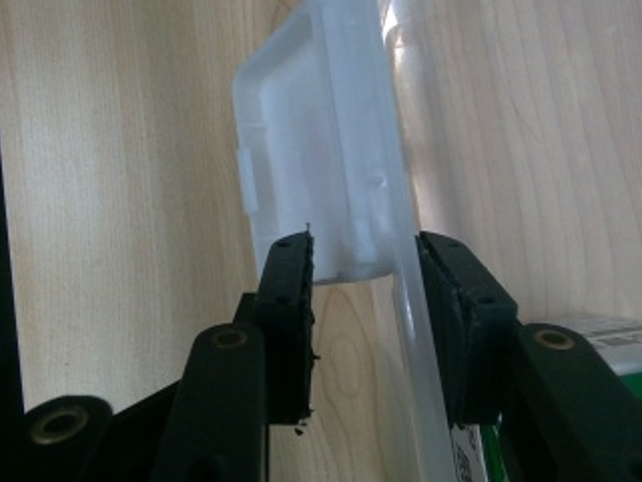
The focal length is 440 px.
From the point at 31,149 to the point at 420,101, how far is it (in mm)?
166

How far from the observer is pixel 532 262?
7.08 inches

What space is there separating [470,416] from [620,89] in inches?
7.10

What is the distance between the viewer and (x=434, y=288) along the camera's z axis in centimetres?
8.5

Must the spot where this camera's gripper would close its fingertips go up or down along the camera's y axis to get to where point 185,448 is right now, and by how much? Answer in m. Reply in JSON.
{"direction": "down", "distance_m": 0.017}

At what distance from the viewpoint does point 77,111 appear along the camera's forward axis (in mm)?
185

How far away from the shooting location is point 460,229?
0.594 feet

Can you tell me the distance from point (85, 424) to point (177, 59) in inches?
6.67

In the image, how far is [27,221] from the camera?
0.593 feet

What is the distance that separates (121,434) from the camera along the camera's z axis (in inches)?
2.36

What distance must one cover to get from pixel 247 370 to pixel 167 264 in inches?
5.06

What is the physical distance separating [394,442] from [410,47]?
16.6 cm

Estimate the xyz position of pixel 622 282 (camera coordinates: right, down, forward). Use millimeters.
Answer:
(126, 17, 179)

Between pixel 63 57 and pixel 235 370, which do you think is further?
pixel 63 57

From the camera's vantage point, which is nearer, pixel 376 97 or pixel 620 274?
pixel 376 97

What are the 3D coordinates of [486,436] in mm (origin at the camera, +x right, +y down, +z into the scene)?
(32, 38, 85)

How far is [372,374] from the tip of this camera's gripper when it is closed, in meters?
0.080

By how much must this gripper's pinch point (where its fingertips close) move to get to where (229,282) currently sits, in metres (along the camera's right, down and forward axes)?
(-0.047, 0.010, 0.067)

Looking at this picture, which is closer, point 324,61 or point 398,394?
point 324,61

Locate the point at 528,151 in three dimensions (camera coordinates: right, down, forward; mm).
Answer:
(89, -38, 184)

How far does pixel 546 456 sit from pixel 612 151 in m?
0.173

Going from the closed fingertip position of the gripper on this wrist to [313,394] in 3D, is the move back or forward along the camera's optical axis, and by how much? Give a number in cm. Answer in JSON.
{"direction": "forward", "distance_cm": 6.3}

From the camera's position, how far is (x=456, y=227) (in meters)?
0.181

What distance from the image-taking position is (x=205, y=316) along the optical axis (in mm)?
178

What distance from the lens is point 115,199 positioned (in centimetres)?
18.2
